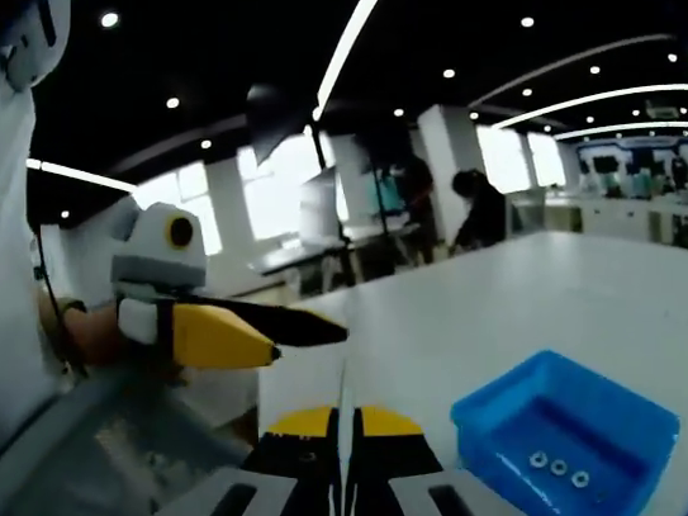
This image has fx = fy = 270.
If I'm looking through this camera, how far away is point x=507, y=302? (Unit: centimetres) 42.6 cm.
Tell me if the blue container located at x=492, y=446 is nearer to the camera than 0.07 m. No.
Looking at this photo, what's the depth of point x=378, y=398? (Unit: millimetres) 272 mm.
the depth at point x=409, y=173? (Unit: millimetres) 2152 mm.
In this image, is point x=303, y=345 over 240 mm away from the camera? No.
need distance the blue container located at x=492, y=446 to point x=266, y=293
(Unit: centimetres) 384.7 cm.
